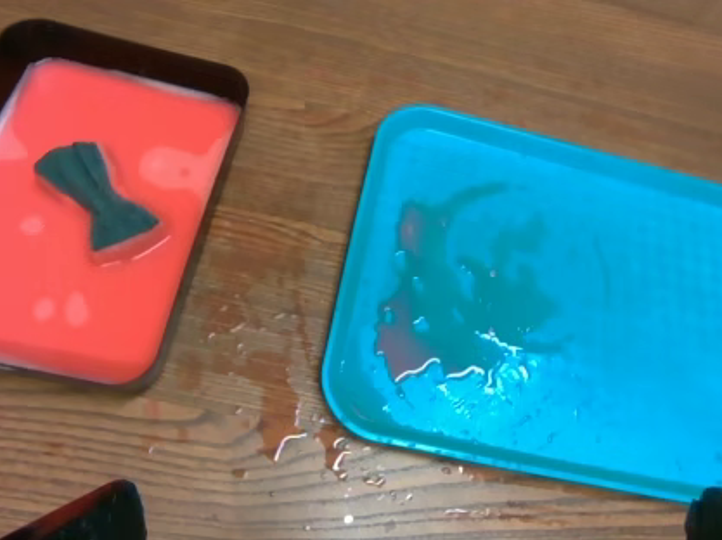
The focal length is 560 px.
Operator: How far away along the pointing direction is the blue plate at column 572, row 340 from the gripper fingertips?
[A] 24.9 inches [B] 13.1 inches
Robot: B
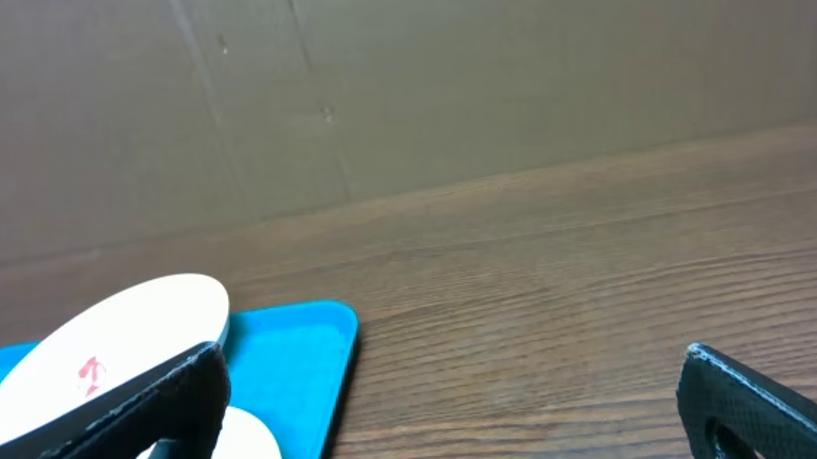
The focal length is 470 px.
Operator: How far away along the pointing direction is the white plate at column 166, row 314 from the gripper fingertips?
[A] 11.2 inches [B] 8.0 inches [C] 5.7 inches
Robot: A
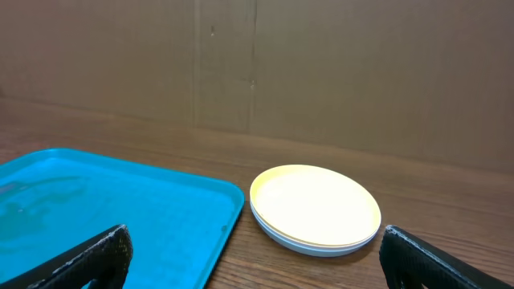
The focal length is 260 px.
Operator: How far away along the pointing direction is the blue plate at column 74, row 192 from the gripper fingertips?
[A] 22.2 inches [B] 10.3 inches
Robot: B
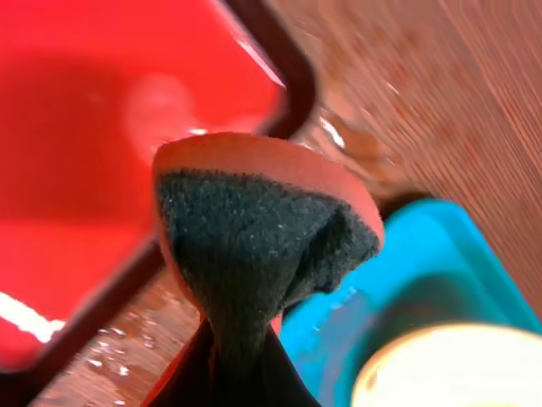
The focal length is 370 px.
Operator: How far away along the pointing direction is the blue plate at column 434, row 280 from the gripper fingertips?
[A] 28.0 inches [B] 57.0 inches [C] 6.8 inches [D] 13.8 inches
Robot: C
